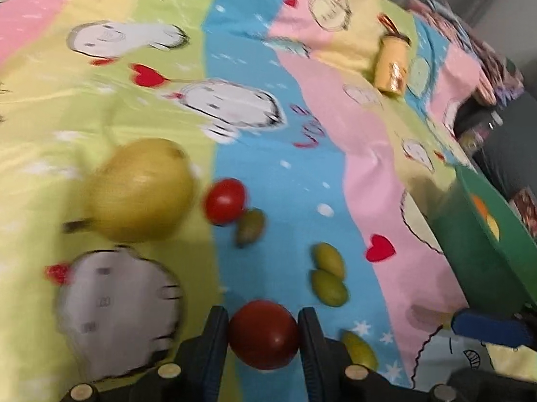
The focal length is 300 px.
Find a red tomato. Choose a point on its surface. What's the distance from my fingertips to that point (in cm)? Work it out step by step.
Where the fingertips would meet: at (266, 318), depth: about 13.1 cm
Red tomato: at (261, 331), depth: about 10.8 cm
Forward = object depth - fingertip depth = 10.8 - 13.1 = -2.3 cm
Right of the fingertips: about -0.2 cm
Down from the fingertips: about -0.1 cm
Straight-line distance = sqrt(forward^2 + right^2 + down^2) = sqrt((-2.3)^2 + (-0.2)^2 + (-0.1)^2) = 2.3 cm
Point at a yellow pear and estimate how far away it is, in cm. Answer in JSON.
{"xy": [141, 194], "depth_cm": 13.6}
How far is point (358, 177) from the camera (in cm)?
26.3
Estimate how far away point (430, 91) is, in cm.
62.7
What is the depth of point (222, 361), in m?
0.096
